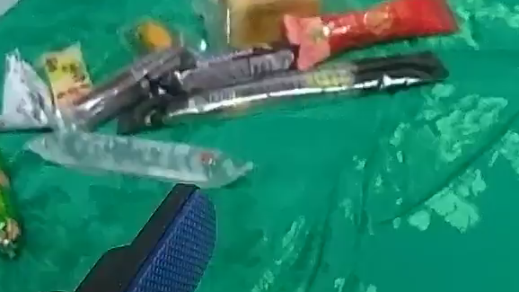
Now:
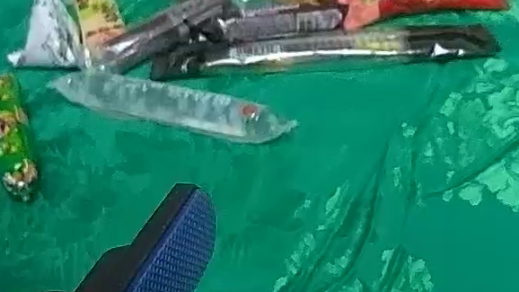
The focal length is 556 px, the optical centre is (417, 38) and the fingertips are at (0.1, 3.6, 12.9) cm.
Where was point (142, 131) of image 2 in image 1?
[113, 184]
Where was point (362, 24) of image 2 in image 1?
[314, 63]
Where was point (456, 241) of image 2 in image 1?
[407, 265]
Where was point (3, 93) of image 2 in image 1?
out of view
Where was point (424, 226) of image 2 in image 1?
[375, 253]
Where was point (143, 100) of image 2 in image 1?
[111, 154]
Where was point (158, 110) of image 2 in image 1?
[126, 163]
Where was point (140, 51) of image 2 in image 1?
[107, 108]
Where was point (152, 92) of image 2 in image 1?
[118, 146]
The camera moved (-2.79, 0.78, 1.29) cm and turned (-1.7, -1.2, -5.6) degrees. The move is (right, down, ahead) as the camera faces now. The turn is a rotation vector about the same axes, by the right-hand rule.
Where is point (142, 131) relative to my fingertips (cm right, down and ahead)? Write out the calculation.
Match in image 1: (113, 184)
Lens distortion: too large to triangulate
Depth by eye ≈ 26.9 cm
Right of the camera ≈ -14.8 cm
Down from the camera ≈ 5.0 cm
Offset = (right, down, depth) - fingertips = (-14.8, 5.0, 26.9) - (0.1, 3.6, 12.9) = (-14.9, 1.4, 14.0) cm
Between the fingers? no
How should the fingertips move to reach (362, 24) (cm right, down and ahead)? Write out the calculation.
Match in image 1: (314, 63)
Lens distortion: small
Without the rotation = (314, 63) rotated by (1.7, 1.2, 5.6) degrees = (325, 37)
Parallax in x = 325 - 362 = -37 px
Pixels from centre = 325 - 417 = -92 px
Depth = (focal length · move right - pixels from centre · move ahead) / parallax = (556 · (-2.79) - (-92) · 1.29) / (-37) = (-1551.24 - (-118.68)) / (-37) = -1432.56 / (-37) = 38.7 cm
Right of the camera = (x - centre x) · depth / focal length = (362 - 417) · 38.7 / 556 = -3.8 cm
Down from the camera = (y - centre y) · depth / focal length = (24 - 38) · 38.7 / 556 = -1.0 cm
Offset = (right, down, depth) - fingertips = (-3.8, -1.0, 38.7) - (0.1, 3.6, 12.9) = (-3.9, -4.6, 25.8) cm
Between the fingers? no
